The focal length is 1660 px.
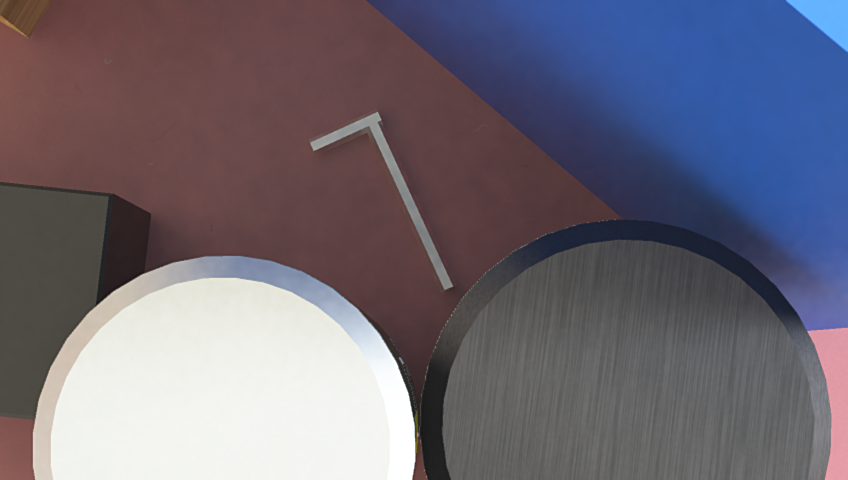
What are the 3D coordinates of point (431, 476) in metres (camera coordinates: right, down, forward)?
(0.001, 0.042, 0.297)

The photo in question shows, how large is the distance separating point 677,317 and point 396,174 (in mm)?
124

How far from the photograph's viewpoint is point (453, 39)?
368mm

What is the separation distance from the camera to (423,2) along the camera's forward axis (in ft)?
1.169

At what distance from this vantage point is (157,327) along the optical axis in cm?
28.4

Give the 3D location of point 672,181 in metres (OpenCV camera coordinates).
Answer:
(0.048, -0.011, 0.324)

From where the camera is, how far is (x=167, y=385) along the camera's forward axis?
0.283 meters

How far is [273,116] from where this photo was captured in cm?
41.0

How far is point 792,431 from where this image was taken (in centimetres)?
29.4

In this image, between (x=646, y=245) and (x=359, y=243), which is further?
(x=359, y=243)

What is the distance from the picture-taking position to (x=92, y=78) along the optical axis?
41.1cm

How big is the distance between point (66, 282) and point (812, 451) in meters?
0.161

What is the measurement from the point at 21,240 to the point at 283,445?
0.340 ft

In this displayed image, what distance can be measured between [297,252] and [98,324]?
4.93 inches

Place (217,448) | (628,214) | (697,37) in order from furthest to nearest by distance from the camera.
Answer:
(628,214) > (217,448) > (697,37)

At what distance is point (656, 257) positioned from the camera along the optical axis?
0.297m

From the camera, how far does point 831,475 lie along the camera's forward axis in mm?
403

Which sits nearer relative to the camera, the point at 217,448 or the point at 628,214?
the point at 217,448

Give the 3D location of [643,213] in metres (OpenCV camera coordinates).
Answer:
(0.050, -0.006, 0.379)

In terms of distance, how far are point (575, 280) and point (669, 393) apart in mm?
26

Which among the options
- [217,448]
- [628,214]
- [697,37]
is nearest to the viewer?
[697,37]

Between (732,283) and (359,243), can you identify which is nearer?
(732,283)

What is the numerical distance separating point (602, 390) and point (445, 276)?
0.369ft
